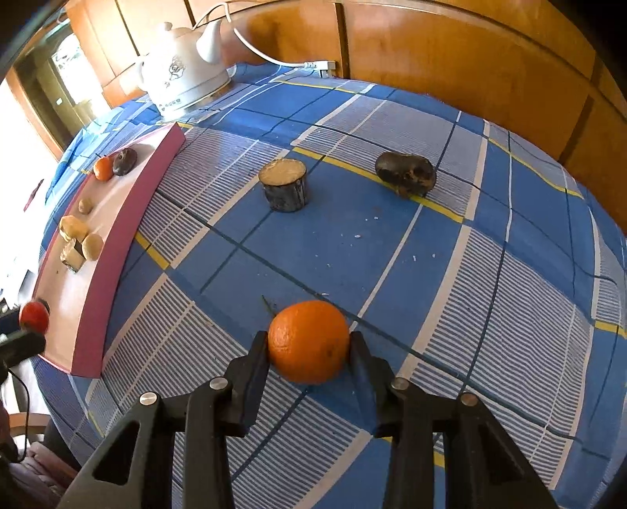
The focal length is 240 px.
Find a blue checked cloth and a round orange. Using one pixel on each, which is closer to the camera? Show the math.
Blue checked cloth: at (488, 285), depth ~ 13.1 cm
Round orange: at (308, 336), depth ~ 10.0 cm
Comparison: 10.0 < 13.1
Closer to the camera: round orange
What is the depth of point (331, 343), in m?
0.101
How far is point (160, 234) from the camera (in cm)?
18.2
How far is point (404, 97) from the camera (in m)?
0.241
